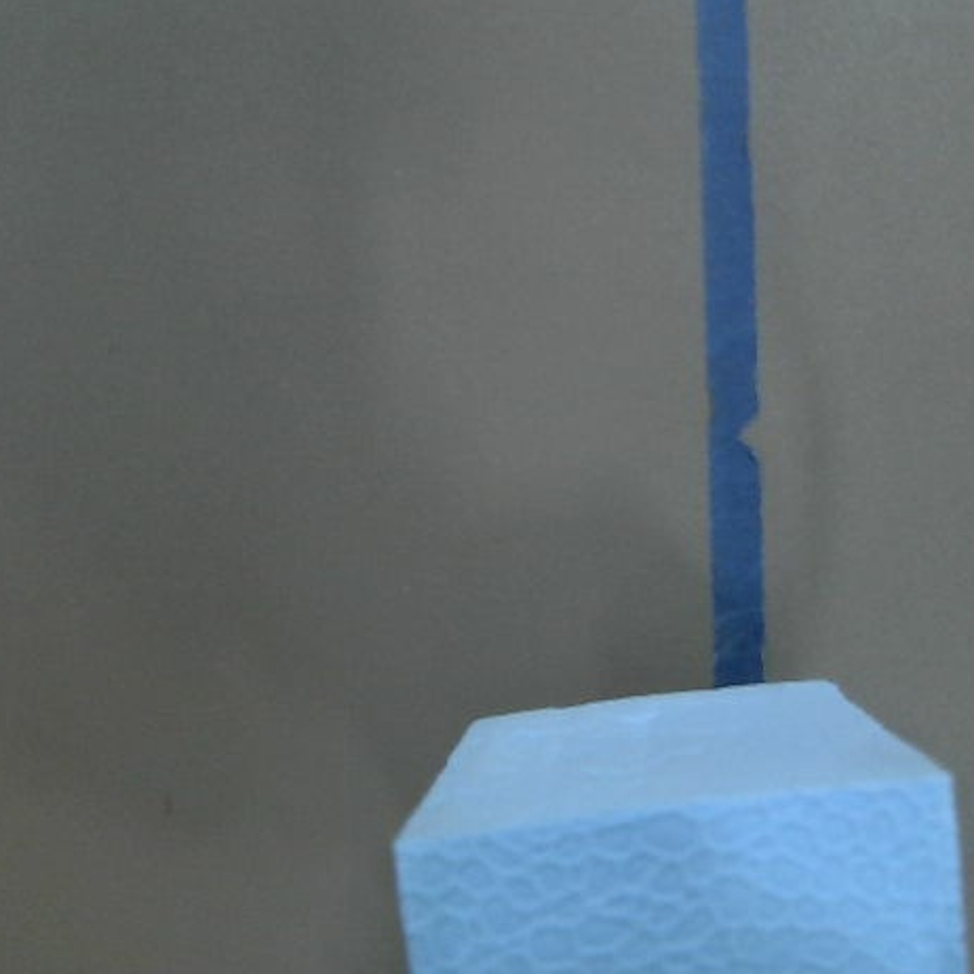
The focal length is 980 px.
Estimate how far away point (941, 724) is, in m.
0.185
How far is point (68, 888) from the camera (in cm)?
18.5
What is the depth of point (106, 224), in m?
0.190
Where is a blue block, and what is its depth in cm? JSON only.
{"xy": [743, 827], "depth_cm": 9.7}
